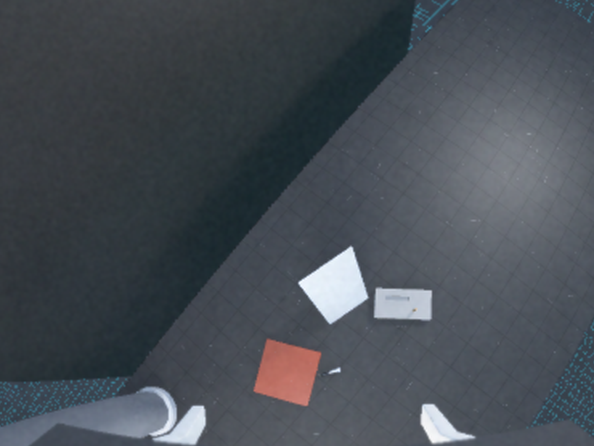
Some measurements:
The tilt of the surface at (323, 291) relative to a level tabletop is 77°.
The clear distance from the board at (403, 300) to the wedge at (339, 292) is 12 millimetres.
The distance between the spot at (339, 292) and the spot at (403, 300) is 139 millimetres.
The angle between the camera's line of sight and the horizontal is 71°.
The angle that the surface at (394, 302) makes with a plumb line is 87°.
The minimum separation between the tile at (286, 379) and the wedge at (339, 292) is 51 millimetres.
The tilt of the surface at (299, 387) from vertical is 90°.
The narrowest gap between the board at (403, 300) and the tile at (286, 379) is 107 millimetres.
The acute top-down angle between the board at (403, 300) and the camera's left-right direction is 5°.
